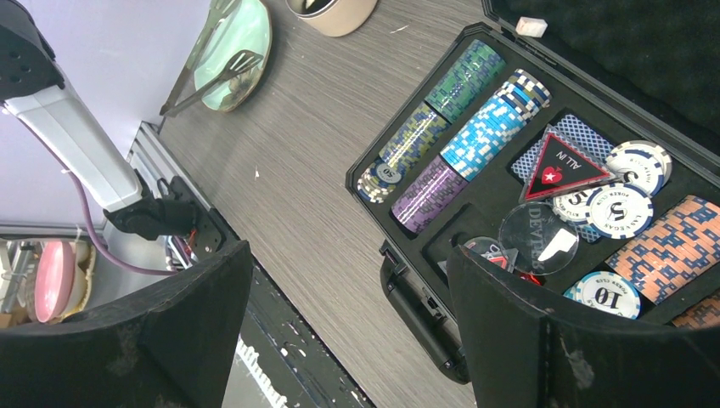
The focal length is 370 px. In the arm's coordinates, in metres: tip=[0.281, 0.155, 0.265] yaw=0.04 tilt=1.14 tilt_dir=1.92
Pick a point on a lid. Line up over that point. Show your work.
Lid: pixel (636, 47)
Spot straight below the gripper: (495, 264)
Gap right in the picture ≈ 0.123 m
Gap up in the picture ≈ 0.149 m
Picture right, in the arm's axes = (cos(yaw), sin(yaw)) = (cos(0.04), sin(0.04)) = (0.999, 0.040)
Picture up, in the arm's axes = (-sin(yaw), cos(yaw)) = (-0.040, 0.999)
Move = gap right × picture right + gap up × picture up = 0.123 × (0.999, 0.040) + 0.149 × (-0.040, 0.999) = (0.117, 0.154) m
Goal = tip + move = (0.281, 0.155) + (0.117, 0.154) = (0.398, 0.309) m
Distance to move = √(0.117² + 0.154²) = 0.193 m
Lined up to begin with (within 0.02 m)? 0.193 ≥ 0.02, so no
